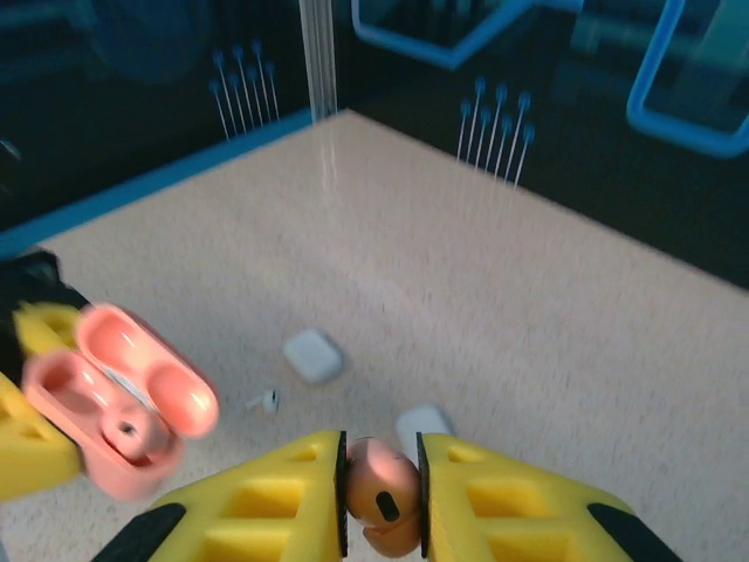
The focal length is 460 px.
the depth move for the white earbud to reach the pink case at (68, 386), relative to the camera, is closer
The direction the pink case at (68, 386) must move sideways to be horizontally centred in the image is right.
